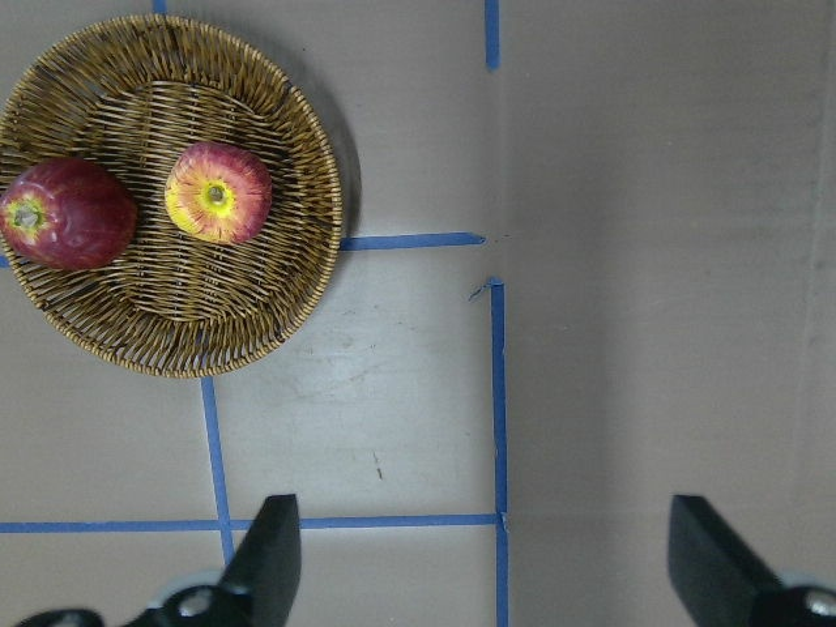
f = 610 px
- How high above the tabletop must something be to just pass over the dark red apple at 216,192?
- 7.0 centimeters.
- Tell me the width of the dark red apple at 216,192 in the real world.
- 6.7 centimeters.
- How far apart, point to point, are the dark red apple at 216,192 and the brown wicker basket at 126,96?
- 12.2 centimeters.
